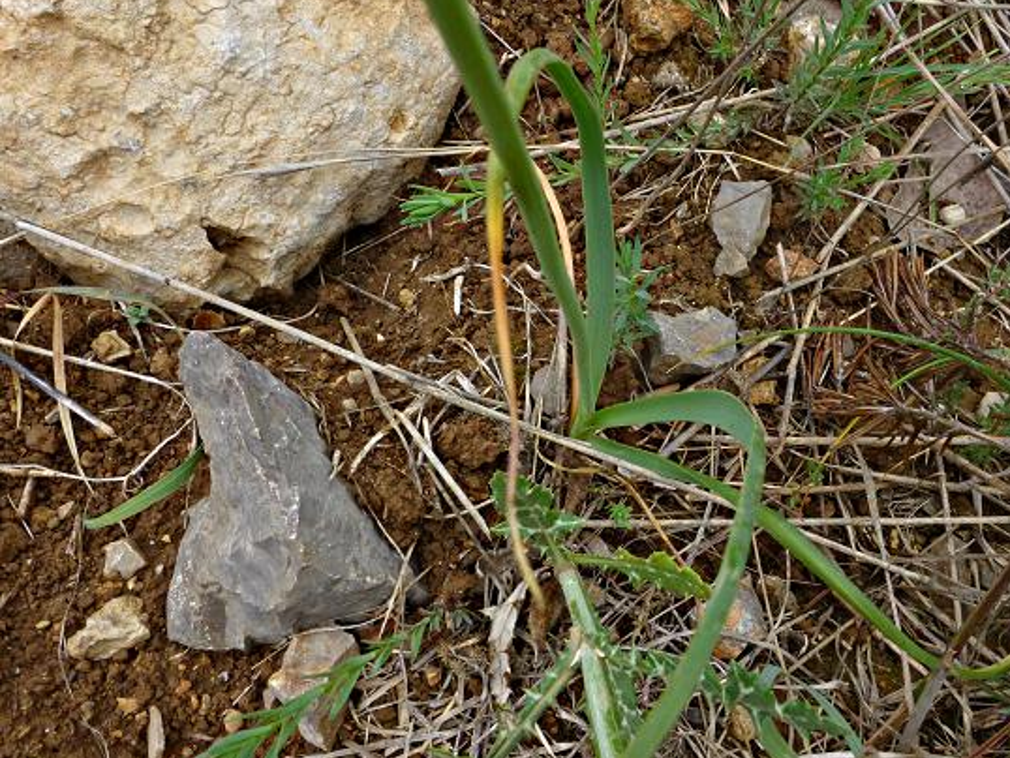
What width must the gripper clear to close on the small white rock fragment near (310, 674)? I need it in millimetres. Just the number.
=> 28
